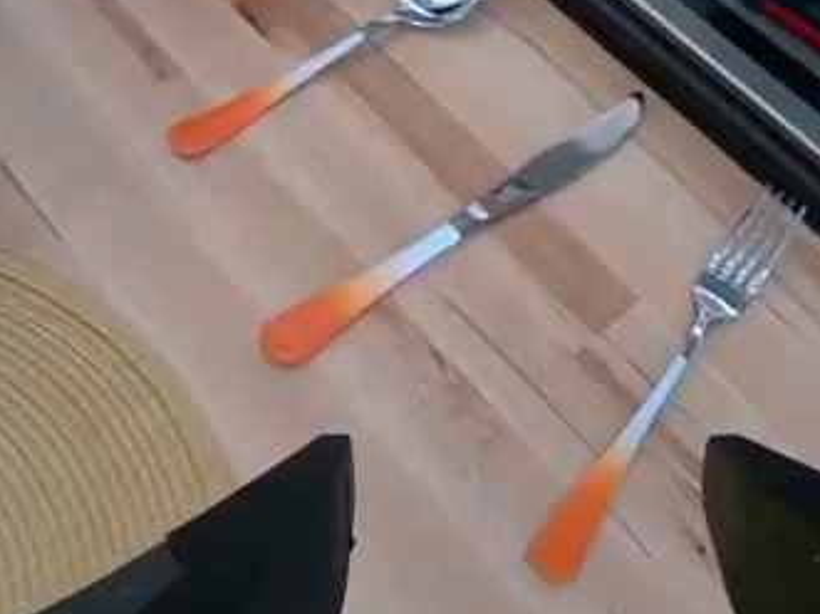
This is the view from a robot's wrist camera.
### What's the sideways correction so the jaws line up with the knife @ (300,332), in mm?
left: 80

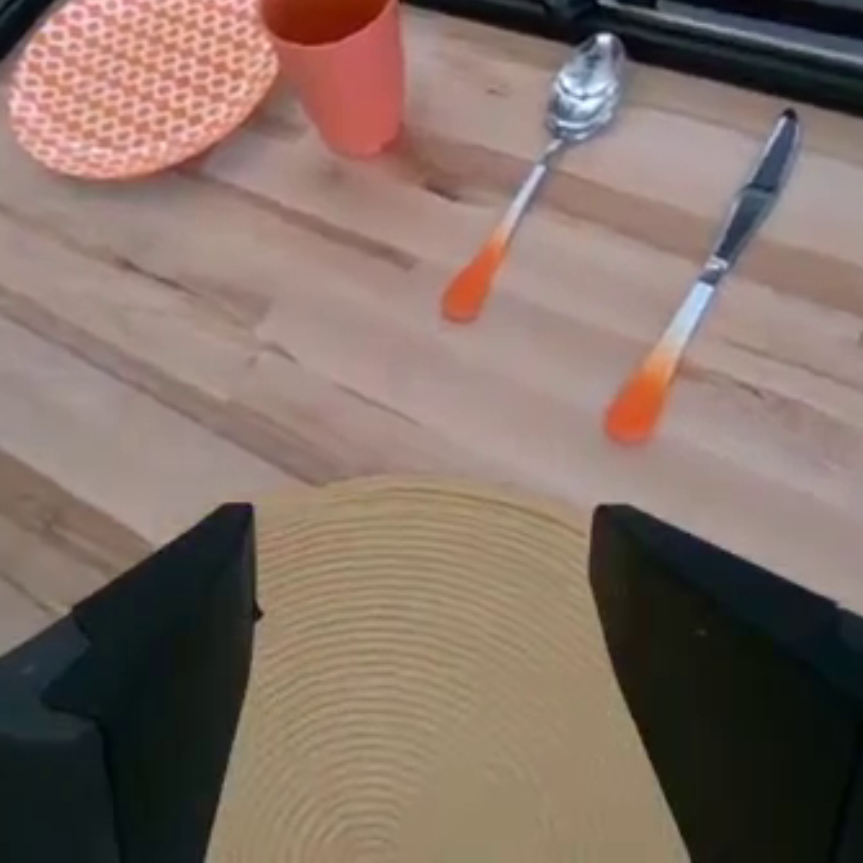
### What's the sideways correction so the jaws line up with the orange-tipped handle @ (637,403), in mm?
right: 133

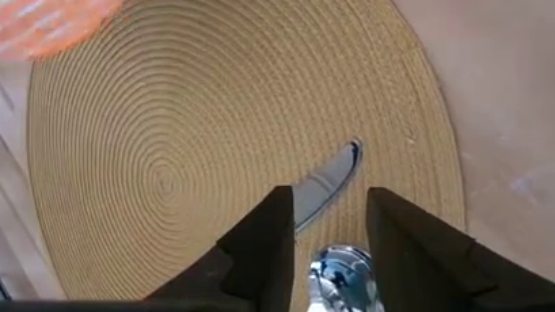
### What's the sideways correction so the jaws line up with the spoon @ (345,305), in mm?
right: 14

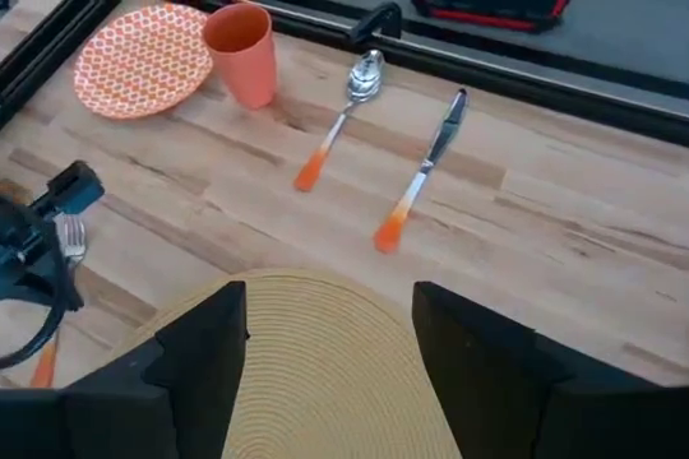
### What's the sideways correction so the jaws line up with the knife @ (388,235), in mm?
right: 84

